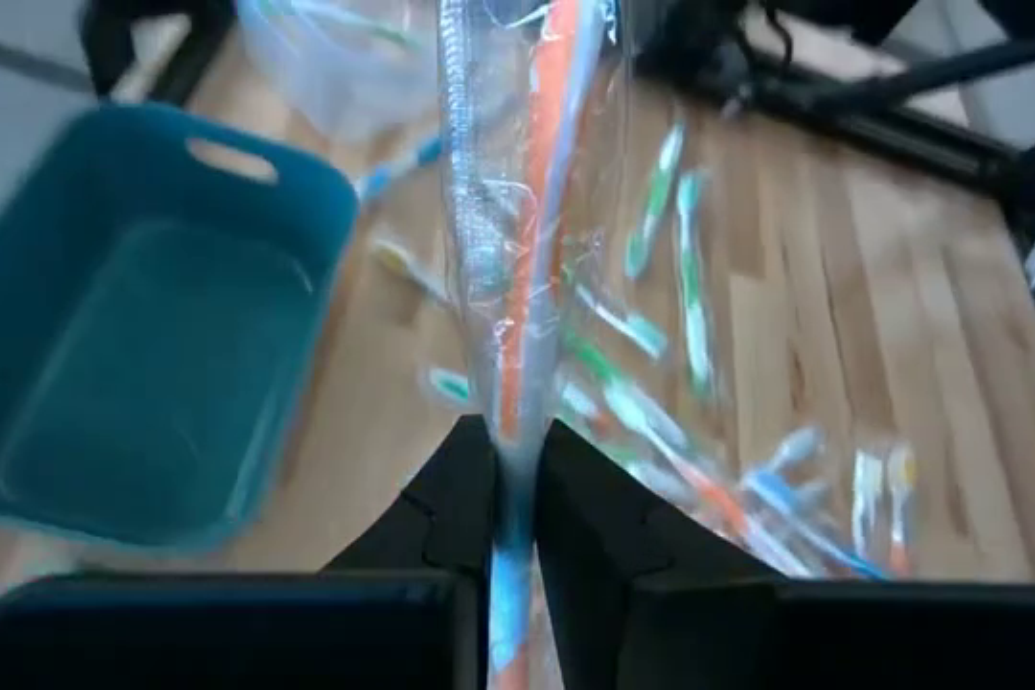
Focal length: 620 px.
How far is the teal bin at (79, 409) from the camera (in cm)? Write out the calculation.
True span ≈ 20.4 cm
Edge pixels: (39, 526), (179, 112)
Span in pixels = √((179 - 39)² + (526 - 112)²) = 437 px
Depth = focal length × true span / span in pixels = 620 × 20.4 / 437 = 28.9 cm
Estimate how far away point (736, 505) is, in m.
0.36
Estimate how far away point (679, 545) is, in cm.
6.4
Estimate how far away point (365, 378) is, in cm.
35.4
